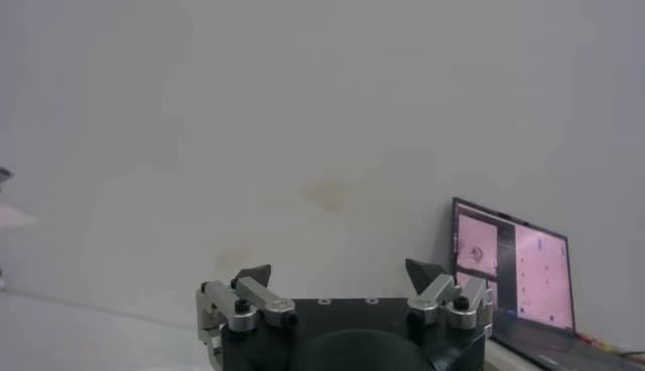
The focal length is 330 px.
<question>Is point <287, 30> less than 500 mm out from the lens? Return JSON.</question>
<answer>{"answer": false}</answer>
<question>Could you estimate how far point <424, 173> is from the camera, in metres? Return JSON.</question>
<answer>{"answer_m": 0.77}</answer>
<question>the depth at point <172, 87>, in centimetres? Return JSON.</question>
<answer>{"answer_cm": 64}</answer>
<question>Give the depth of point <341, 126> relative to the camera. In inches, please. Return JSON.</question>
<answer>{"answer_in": 28}</answer>
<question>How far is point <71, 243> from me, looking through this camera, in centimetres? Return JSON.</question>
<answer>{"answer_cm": 58}</answer>
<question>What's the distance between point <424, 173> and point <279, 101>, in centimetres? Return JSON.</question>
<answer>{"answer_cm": 37}</answer>
